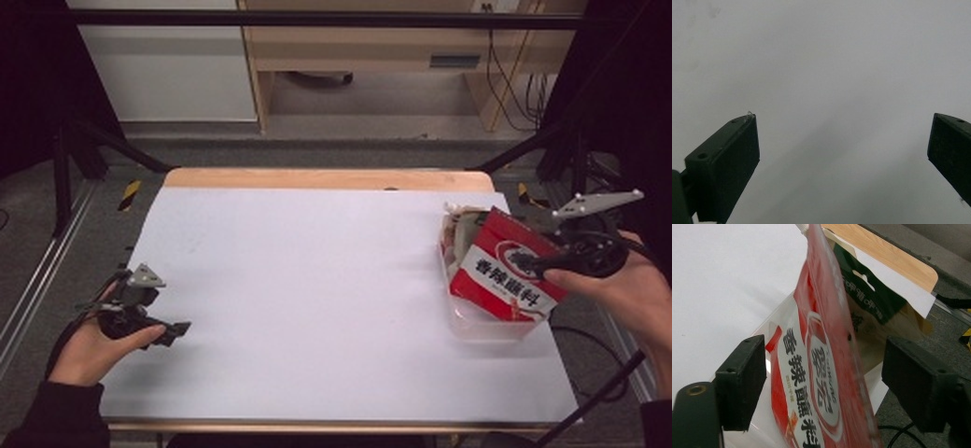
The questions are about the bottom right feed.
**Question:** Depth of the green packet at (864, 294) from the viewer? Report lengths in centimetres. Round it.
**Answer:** 18 centimetres.

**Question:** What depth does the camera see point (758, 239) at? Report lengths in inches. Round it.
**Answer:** 15 inches.

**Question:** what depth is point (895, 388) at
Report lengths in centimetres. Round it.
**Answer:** 9 centimetres.

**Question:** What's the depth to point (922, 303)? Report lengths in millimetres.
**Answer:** 378 millimetres.

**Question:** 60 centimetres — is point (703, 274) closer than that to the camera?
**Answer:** Yep.

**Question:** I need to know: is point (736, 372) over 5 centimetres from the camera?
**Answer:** Yep.

